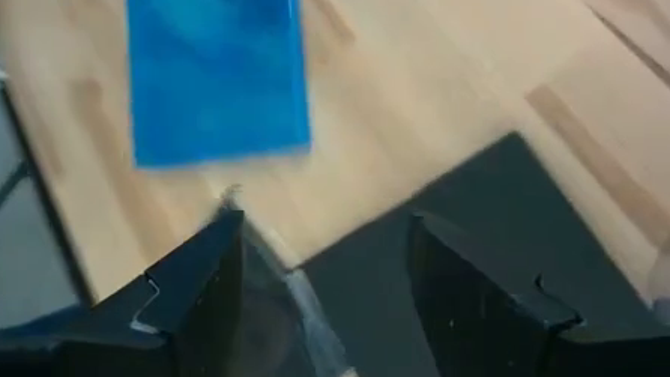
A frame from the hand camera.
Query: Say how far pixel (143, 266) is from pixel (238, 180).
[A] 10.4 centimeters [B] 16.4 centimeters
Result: A
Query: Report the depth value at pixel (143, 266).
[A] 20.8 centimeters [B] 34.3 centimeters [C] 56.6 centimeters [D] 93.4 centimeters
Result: B
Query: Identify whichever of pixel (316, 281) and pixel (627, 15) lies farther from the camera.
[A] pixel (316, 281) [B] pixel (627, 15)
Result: A
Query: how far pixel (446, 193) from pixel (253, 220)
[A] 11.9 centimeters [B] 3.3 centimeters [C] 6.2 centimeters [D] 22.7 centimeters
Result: A
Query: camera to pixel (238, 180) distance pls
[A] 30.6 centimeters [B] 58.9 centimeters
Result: A
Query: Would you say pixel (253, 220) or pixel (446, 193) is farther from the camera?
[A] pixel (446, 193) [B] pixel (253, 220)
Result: B
